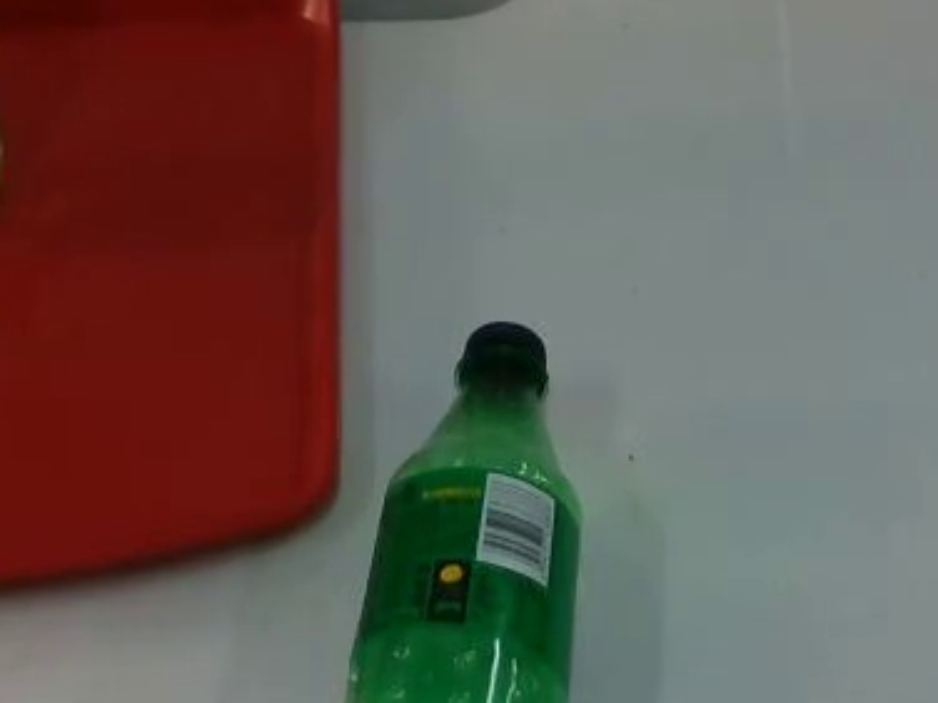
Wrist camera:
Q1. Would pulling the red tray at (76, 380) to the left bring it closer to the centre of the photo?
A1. No.

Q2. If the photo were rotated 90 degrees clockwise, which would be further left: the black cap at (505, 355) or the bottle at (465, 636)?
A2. The bottle.

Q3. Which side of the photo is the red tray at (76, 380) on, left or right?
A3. Left.

